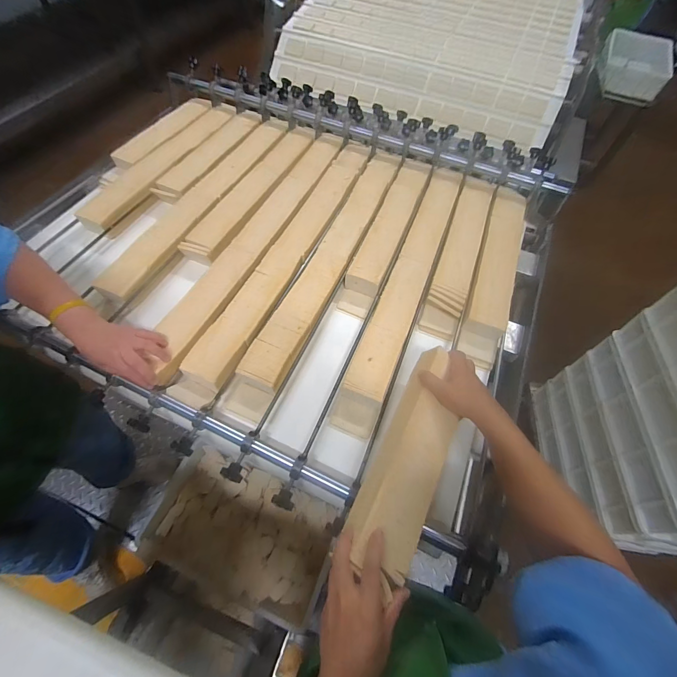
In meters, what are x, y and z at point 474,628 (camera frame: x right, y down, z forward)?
(0.193, 0.411, 0.460)

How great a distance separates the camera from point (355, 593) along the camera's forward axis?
34.5 cm

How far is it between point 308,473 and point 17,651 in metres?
0.468

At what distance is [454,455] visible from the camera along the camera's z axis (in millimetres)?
573

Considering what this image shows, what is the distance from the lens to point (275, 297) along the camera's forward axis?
665 millimetres

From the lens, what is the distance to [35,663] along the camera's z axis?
45.6 centimetres

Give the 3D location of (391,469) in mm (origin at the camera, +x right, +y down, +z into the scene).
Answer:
(71, 178, 440)

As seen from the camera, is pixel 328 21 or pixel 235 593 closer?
pixel 235 593

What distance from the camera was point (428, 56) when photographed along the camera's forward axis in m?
1.213

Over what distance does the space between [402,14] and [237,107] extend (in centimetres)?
97.1

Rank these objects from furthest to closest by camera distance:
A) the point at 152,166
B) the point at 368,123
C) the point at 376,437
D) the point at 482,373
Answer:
the point at 368,123, the point at 152,166, the point at 482,373, the point at 376,437

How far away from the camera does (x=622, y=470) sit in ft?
3.621

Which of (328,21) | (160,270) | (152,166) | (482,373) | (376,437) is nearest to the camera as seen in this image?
(376,437)

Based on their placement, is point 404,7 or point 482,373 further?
point 404,7

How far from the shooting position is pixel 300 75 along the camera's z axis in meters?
1.313

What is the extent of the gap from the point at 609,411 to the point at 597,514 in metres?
0.396

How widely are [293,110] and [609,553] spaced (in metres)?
1.137

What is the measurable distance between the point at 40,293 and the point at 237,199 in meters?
0.459

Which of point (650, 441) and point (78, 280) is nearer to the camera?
point (78, 280)

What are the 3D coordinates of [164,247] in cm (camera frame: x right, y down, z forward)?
(-39.8, -20.8, 74.1)

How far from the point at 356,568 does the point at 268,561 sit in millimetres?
942

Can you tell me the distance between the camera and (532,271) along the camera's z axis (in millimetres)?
825

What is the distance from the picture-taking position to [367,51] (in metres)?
1.253
